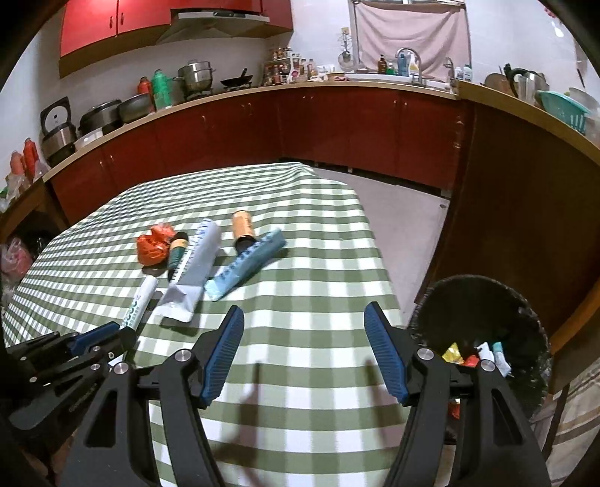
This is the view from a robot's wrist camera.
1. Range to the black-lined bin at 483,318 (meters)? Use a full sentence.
Along the camera's viewing axis, the black-lined bin at 483,318 is 0.254 m out.
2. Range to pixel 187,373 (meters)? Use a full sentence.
Along the camera's viewing axis, pixel 187,373 is 0.066 m out.
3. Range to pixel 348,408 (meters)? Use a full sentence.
Along the camera's viewing axis, pixel 348,408 is 0.114 m out.
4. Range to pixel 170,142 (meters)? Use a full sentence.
Along the camera's viewing axis, pixel 170,142 is 1.122 m out.
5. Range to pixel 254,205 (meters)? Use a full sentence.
Along the camera's viewing axis, pixel 254,205 is 0.309 m out.
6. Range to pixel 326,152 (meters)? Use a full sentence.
Along the camera's viewing axis, pixel 326,152 is 1.794 m out.
